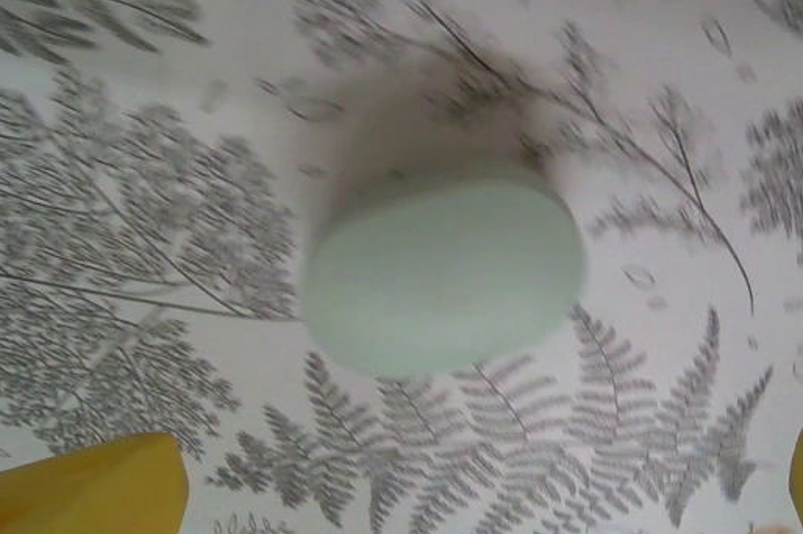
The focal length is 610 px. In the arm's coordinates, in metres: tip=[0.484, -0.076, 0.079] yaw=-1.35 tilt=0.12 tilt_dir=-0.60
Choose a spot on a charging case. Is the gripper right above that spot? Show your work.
Charging case: at (444, 267)
Going straight down, the gripper lands at: (469, 329)
Offset right in the picture ≈ -0.005 m
Offset up in the picture ≈ 0.015 m
Picture right, in the arm's axes = (cos(yaw), sin(yaw)) = (cos(-1.35), sin(-1.35)) = (0.219, -0.976)
Picture up, in the arm's axes = (-sin(yaw), cos(yaw)) = (0.976, 0.219)
Move = offset right × picture right + offset up × picture up = -0.005 × (0.219, -0.976) + 0.015 × (0.976, 0.219) = (0.014, 0.008) m
Target = tip + move = (0.484, -0.076) + (0.014, 0.008) = (0.498, -0.068) m
Length of the move = √(0.014² + 0.008²) = 0.016 m
Lined up (within 0.02 m)? 0.016 < 0.02, so yes
